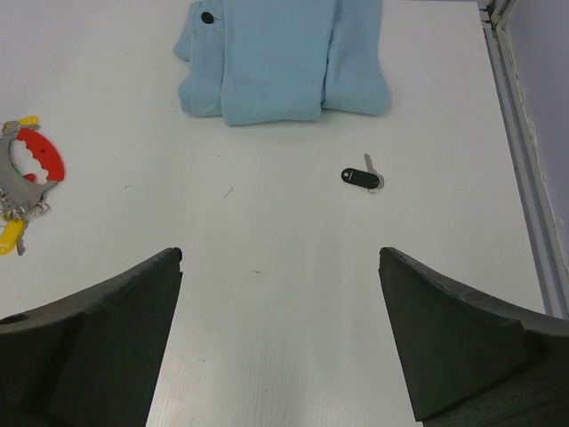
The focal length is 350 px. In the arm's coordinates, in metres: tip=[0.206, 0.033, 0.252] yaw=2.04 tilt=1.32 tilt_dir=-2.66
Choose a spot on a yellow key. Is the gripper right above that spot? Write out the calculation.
Yellow key: pixel (14, 227)
Where the gripper would land: (292, 326)
Gap right in the picture: about -0.344 m
Gap up in the picture: about 0.120 m
Picture right, in the arm's axes = (cos(yaw), sin(yaw)) = (cos(2.04), sin(2.04)) = (-0.452, 0.892)
Picture up, in the arm's axes = (-sin(yaw), cos(yaw)) = (-0.892, -0.452)
Move = gap right * picture right + gap up * picture up = -0.344 * (-0.452, 0.892) + 0.120 * (-0.892, -0.452) = (0.048, -0.361) m
Goal = tip + move = (0.206, 0.033) + (0.048, -0.361) = (0.254, -0.328) m
Length of the move = sqrt(0.048^2 + (-0.361)^2) = 0.364 m
Lined up (within 0.02 m)? 0.364 >= 0.02, so no
